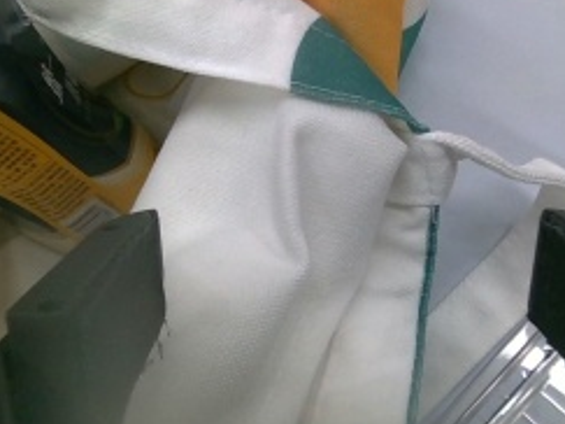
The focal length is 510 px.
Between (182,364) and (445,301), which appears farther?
(445,301)

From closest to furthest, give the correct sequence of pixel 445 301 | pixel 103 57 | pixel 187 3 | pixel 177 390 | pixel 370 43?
pixel 177 390
pixel 187 3
pixel 370 43
pixel 445 301
pixel 103 57

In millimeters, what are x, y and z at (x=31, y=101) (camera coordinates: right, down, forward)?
(-65, -29, 133)

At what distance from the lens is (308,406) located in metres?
0.131

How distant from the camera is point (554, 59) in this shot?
0.674ft

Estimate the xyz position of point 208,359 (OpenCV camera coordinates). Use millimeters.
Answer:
(-16, 32, 110)

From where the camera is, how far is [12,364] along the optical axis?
65 millimetres

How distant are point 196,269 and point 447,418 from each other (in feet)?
0.348

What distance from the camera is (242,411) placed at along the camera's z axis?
115 mm

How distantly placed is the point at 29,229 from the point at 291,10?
11.8 cm

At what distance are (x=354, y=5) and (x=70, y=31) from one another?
0.083 m

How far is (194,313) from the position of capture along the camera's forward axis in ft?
0.374

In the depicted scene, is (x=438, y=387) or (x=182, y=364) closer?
(x=182, y=364)

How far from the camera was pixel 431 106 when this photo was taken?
0.209 metres

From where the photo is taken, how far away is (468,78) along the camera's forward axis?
21.0cm

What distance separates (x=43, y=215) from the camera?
0.550 feet

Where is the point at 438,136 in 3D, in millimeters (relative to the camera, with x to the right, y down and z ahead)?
(44, -21, 139)

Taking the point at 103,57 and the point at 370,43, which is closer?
the point at 370,43

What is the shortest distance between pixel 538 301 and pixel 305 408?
6.6cm

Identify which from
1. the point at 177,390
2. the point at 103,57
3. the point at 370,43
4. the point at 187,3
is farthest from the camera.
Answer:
the point at 103,57

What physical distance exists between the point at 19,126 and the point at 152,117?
9.5 centimetres

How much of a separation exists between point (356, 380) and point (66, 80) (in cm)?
12.1

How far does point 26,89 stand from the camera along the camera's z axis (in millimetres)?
130
